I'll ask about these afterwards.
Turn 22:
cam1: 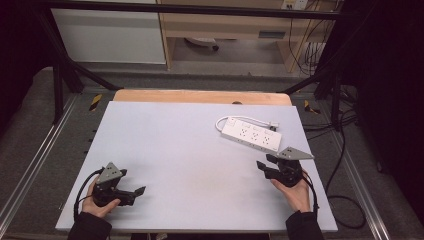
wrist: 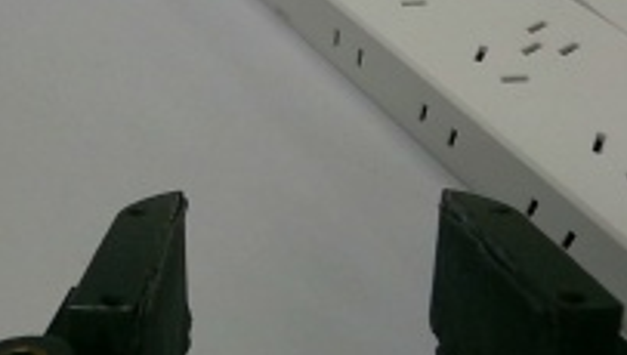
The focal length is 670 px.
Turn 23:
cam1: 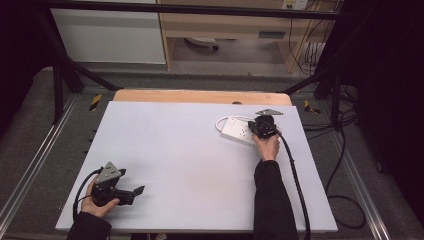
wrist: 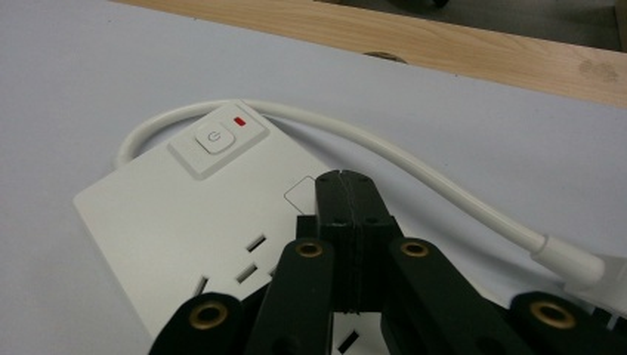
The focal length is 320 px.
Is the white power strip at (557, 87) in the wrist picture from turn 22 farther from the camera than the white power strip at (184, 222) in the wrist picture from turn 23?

Yep

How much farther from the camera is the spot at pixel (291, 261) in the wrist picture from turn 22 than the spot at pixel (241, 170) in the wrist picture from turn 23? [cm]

5.4 centimetres

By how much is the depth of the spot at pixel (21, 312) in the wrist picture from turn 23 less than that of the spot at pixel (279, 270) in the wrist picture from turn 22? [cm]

5.7 centimetres

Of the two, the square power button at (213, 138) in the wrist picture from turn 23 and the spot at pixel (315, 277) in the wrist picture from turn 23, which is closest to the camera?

The spot at pixel (315, 277) in the wrist picture from turn 23

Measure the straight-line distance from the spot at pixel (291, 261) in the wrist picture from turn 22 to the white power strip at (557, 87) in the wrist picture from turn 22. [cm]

9.1 centimetres

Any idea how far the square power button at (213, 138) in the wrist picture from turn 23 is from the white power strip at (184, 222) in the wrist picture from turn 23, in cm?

4.0 centimetres

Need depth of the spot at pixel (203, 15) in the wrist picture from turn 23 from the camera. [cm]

30.7 centimetres

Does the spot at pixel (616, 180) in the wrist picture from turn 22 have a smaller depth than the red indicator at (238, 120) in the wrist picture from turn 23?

Nope

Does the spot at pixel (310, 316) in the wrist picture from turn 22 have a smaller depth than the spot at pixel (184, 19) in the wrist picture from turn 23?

Yep

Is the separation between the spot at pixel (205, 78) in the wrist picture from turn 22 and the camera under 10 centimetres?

Nope

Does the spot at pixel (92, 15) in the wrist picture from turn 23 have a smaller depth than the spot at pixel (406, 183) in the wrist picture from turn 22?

Nope

